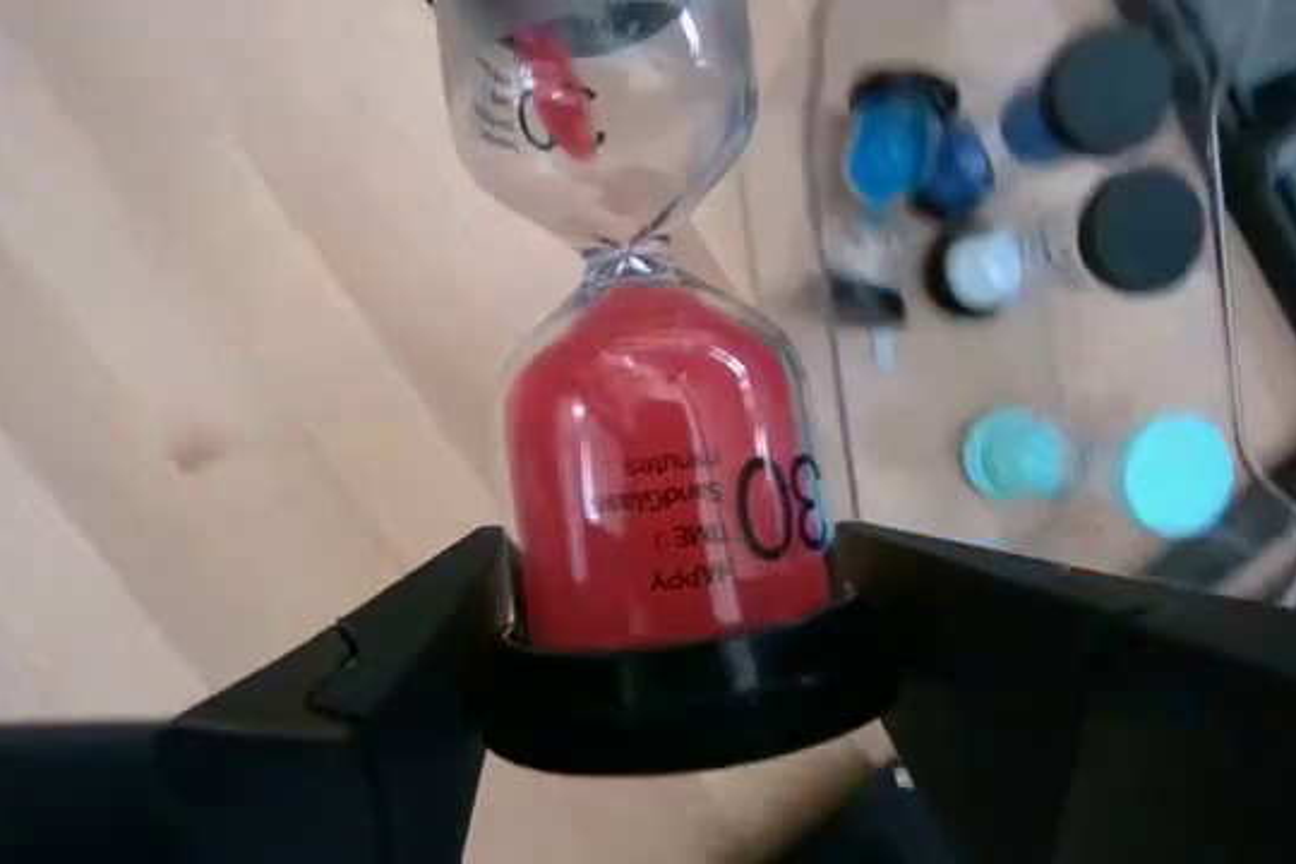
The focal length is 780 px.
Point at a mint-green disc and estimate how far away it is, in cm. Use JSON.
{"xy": [1014, 452], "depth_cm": 35.2}
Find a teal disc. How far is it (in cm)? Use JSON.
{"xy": [1174, 469], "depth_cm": 27.9}
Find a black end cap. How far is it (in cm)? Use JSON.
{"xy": [680, 706], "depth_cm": 7.4}
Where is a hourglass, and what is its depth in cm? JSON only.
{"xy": [646, 481], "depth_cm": 7.9}
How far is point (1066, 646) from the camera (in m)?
0.06
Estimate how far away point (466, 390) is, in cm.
33.4
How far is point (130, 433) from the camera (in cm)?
31.2
